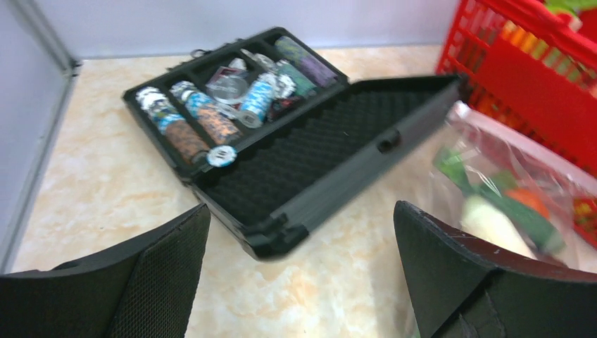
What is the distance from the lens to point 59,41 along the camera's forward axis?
587mm

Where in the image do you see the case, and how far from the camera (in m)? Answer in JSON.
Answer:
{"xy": [281, 162], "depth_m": 0.401}

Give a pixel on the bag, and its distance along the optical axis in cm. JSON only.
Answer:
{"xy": [507, 183], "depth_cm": 38.9}

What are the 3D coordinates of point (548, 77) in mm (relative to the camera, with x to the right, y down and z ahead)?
(311, -117, 381)

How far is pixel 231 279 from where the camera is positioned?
1.298ft

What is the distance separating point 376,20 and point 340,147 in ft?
1.418

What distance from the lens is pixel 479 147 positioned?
39.0cm

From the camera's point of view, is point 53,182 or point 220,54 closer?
point 53,182

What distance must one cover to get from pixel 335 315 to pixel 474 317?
1.105 feet

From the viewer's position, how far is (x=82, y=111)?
53.2 centimetres

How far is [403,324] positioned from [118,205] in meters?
0.426

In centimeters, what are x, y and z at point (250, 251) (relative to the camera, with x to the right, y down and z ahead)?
(-4.4, 7.0, 25.7)

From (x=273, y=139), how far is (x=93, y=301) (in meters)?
0.402

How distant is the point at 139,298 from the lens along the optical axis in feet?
0.268

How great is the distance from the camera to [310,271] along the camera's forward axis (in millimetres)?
408

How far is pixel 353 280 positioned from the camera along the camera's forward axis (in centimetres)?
40.5

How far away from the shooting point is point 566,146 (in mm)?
404

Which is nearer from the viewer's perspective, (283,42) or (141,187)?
(141,187)
